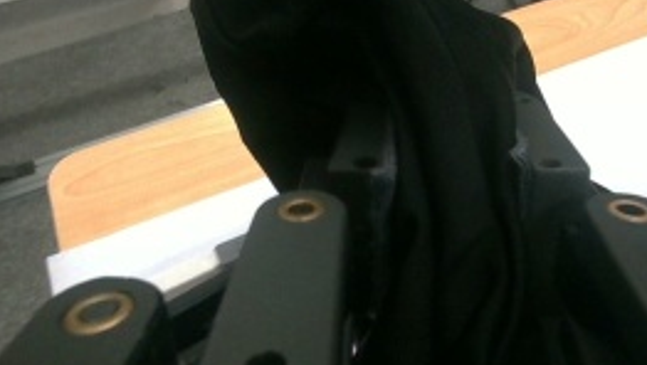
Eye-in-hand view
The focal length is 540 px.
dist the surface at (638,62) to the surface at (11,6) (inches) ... 61.3
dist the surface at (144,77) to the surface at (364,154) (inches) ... 53.7
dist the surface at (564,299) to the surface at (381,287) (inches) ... 1.2
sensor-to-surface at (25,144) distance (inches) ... 48.9
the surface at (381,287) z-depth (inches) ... 3.5
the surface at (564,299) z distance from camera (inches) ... 3.2
